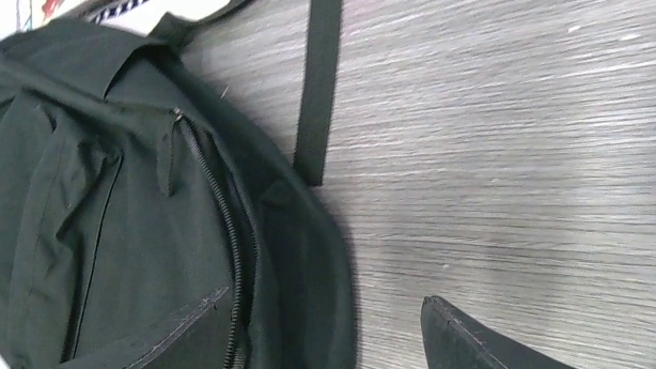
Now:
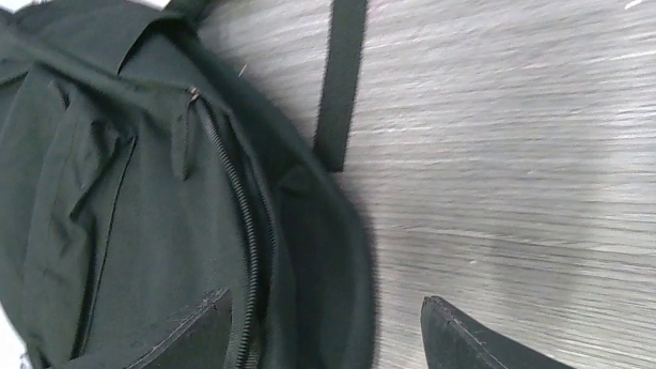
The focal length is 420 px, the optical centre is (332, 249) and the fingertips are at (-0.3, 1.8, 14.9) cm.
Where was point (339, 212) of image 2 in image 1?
[319, 223]
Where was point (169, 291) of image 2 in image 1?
[156, 303]
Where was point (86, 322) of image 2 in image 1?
[72, 340]
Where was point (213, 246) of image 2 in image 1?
[197, 258]
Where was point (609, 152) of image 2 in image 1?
[561, 160]
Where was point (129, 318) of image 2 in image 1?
[116, 333]
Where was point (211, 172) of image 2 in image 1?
[195, 188]
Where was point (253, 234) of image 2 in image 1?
[236, 244]
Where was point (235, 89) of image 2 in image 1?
[218, 110]
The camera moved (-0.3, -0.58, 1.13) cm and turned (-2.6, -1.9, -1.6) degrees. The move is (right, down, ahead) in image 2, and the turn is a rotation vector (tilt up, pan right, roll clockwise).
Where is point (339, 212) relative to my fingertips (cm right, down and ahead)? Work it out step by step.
In image 1: (319, 223)
Lens distortion: small
With the camera's turn undone = (319, 223) rotated by (2.6, 1.9, 1.6) degrees = (334, 204)
Disparity in y = 204 - 212 = -8 px, too small to triangulate
Depth by eye ≈ 23.3 cm
Right of the camera = (x - centre x) · depth / focal length = (339 - 332) · 23.3 / 420 = 0.4 cm
Down from the camera = (y - centre y) · depth / focal length = (212 - 249) · 23.3 / 420 = -2.1 cm
Offset = (right, down, depth) - fingertips = (0.4, -2.1, 23.3) - (-0.3, 1.8, 14.9) = (0.7, -3.9, 8.4) cm
Would closing now pinch that exact spot? no
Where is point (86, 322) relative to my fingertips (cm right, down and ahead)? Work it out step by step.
In image 1: (72, 340)
Lens distortion: small
With the camera's turn undone = (72, 340) rotated by (2.6, 1.9, 1.6) degrees = (91, 312)
Disparity in y = 312 - 322 = -10 px
Pixels from centre = 312 - 249 = 63 px
Depth = (focal length · move down - pixels from centre · move ahead) / disparity = (420 · (-0.58) - 63 · 1.13) / (-10) = (-243.6 - 71.19) / (-10) = -314.79 / (-10) = 31.5 cm
Right of the camera ≈ -18.7 cm
Down from the camera ≈ 5.5 cm
Offset = (right, down, depth) - fingertips = (-18.7, 5.5, 31.5) - (-0.3, 1.8, 14.9) = (-18.4, 3.7, 16.6) cm
Would closing now pinch that exact spot? no
